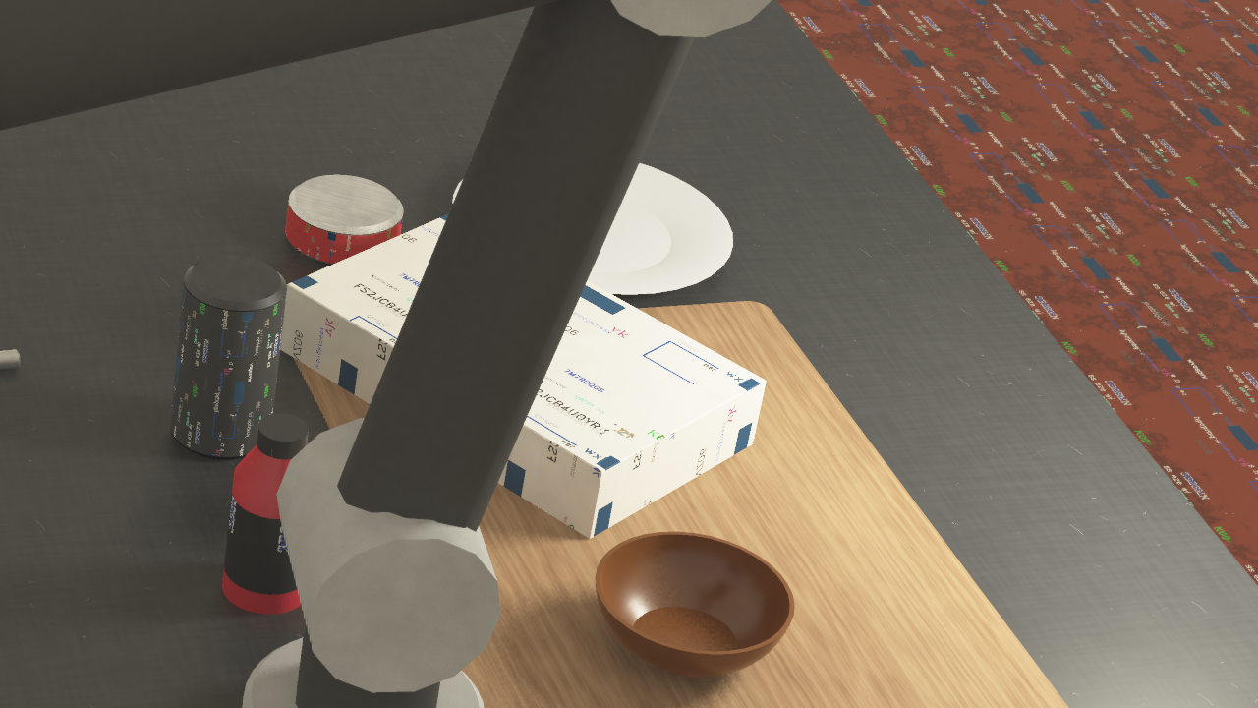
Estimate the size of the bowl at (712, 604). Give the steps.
Actual span ~ 12.6 cm
Opposite edges: (599, 604), (794, 604)
Apparent span = 794 - 599 = 195 px
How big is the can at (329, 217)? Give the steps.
Actual span ~ 8.6 cm
Opposite edges: (286, 237), (389, 191)
Apparent span = sqrt((389 - 286)**2 + (237 - 191)**2) = 113 px
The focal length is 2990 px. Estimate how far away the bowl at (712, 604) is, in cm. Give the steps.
Distance = focal length * actual span / apparent span = 2990 * 12.6 / 195 = 193.2 cm
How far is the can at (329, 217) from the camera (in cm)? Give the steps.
Distance = focal length * actual span / apparent span = 2990 * 8.6 / 113 = 227.6 cm
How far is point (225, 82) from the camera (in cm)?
241.0
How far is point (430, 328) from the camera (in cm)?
156.6
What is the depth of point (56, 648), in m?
1.770
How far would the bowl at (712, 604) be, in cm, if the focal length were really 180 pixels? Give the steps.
Distance = focal length * actual span / apparent span = 180 * 12.6 / 195 = 11.6 cm
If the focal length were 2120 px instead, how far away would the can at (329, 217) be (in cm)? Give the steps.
Distance = focal length * actual span / apparent span = 2120 * 8.6 / 113 = 161.3 cm
